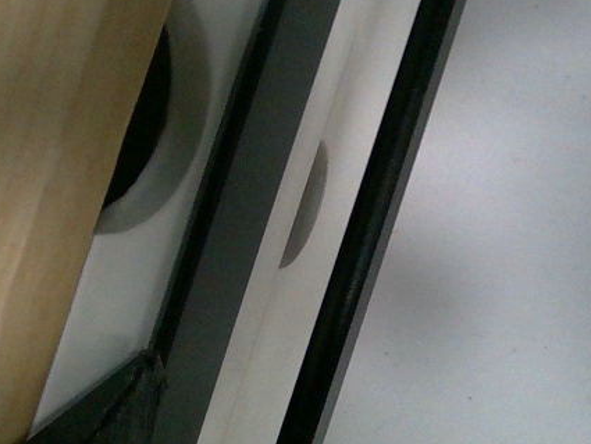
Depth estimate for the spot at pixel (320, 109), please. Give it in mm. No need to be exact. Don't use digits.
one hundred fifty millimetres
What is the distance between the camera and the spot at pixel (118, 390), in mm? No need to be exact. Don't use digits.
eighty-seven millimetres
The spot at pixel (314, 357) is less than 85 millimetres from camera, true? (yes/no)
no
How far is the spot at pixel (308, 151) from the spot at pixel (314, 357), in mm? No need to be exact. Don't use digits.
sixty-four millimetres
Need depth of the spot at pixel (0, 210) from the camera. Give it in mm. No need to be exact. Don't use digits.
seventy-six millimetres
